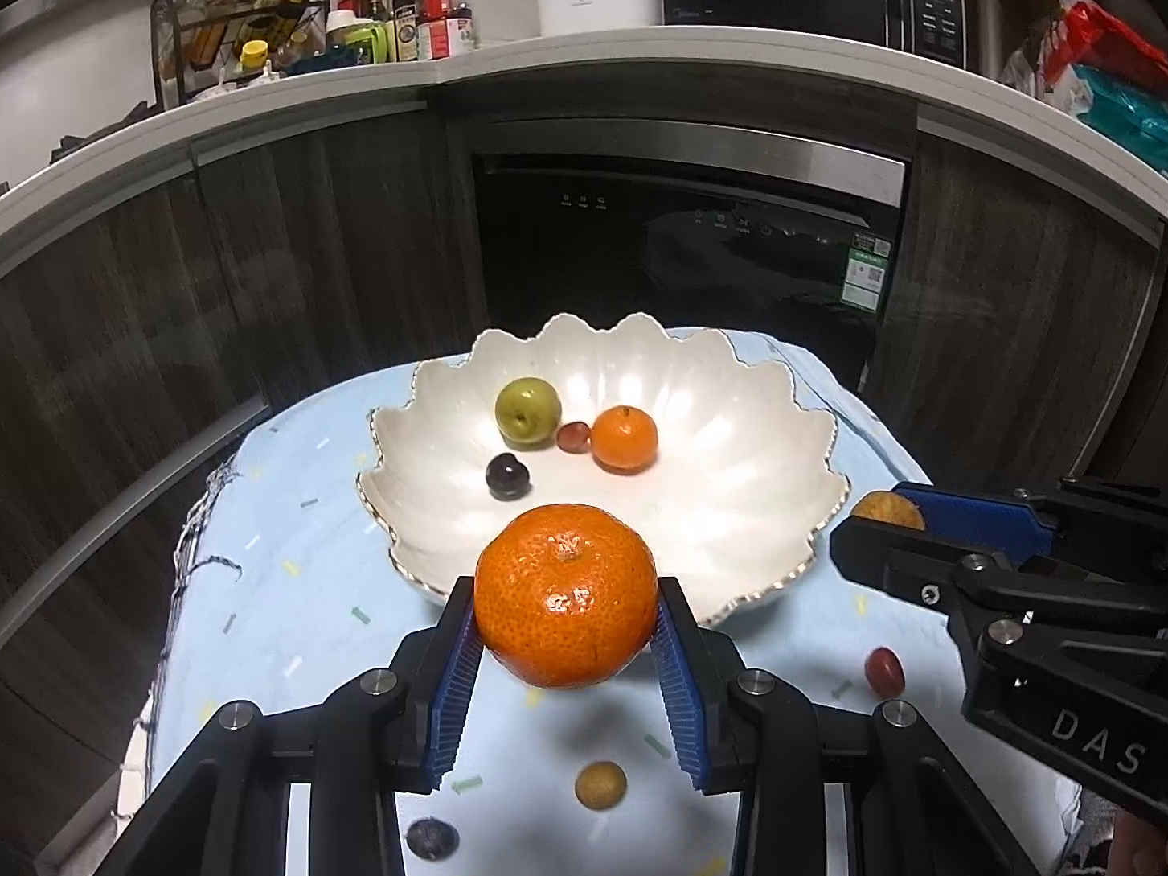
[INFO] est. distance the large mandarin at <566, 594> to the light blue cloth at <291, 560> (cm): 26.9
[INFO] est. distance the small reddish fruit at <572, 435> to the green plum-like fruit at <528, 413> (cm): 3.4
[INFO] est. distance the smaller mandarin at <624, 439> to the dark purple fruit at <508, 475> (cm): 7.9
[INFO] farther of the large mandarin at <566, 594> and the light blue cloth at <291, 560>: light blue cloth
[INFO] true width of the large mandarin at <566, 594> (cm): 4.0
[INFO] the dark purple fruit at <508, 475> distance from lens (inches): 12.3
